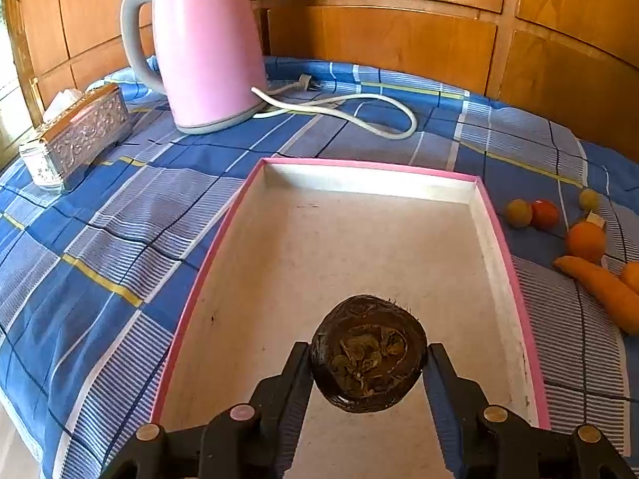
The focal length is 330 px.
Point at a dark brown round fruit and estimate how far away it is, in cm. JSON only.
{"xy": [370, 373], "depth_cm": 10.3}
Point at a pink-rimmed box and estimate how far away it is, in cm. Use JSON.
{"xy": [370, 172], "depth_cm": 26.0}
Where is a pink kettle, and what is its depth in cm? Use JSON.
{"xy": [206, 40], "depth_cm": 27.9}
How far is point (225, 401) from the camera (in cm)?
15.3
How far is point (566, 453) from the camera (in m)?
0.061
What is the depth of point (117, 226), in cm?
24.6
